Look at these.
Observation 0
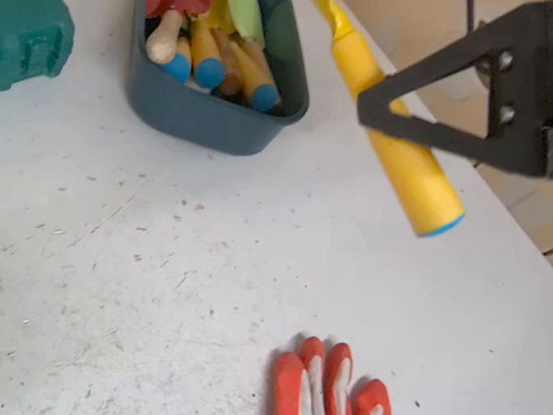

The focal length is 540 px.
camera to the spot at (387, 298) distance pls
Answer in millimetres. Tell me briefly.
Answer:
About 509 millimeters from the camera.
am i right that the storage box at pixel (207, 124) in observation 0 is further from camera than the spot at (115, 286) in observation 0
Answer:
Yes
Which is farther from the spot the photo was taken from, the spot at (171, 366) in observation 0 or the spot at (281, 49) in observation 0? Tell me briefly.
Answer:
It's the spot at (281, 49) in observation 0.
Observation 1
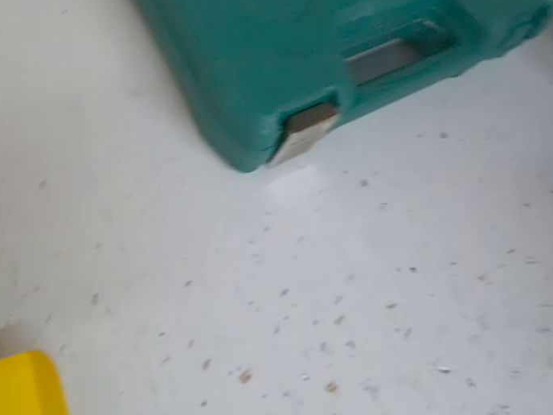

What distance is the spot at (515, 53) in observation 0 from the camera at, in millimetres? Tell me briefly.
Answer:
Maybe 242 millimeters.
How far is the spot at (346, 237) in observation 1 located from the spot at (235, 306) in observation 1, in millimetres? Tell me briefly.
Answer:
I get 78 millimeters.
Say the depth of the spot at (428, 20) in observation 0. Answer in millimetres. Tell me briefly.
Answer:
It's roughly 790 millimeters from the lens.
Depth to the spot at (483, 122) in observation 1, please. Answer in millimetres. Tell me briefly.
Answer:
It's roughly 382 millimeters from the lens.
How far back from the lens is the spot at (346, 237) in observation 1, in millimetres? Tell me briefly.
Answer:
It's roughly 316 millimeters from the lens.
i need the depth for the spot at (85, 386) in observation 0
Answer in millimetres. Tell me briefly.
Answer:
I'd estimate 321 millimeters.
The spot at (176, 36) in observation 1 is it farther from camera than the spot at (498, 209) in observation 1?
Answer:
No
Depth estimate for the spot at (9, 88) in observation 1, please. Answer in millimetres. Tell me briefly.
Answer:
It's roughly 280 millimeters from the lens.
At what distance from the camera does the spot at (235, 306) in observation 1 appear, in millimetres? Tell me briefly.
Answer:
About 279 millimeters from the camera.
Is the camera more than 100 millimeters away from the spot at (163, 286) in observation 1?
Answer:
Yes
